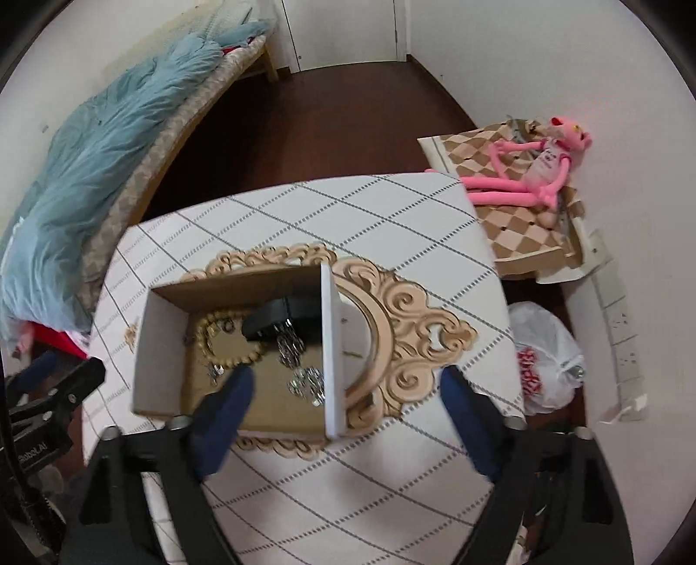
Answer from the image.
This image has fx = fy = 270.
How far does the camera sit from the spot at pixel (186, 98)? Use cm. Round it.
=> 62 cm
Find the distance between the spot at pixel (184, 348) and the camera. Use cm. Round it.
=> 25 cm
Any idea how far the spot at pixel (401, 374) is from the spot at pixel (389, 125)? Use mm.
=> 1248 mm
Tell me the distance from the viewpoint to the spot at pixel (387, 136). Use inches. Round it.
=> 41 in
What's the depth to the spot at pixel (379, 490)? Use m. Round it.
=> 0.18 m
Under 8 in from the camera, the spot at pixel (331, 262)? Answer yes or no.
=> no
